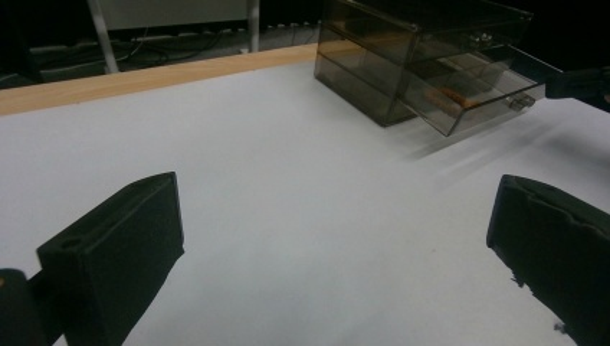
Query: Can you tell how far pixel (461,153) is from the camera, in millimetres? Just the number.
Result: 325
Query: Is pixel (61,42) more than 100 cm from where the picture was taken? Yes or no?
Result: yes
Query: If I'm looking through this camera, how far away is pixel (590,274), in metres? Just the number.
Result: 0.062
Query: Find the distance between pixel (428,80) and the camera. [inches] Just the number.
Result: 13.2
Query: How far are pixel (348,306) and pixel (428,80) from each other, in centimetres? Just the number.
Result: 25.5
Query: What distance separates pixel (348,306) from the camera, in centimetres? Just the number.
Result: 18.8
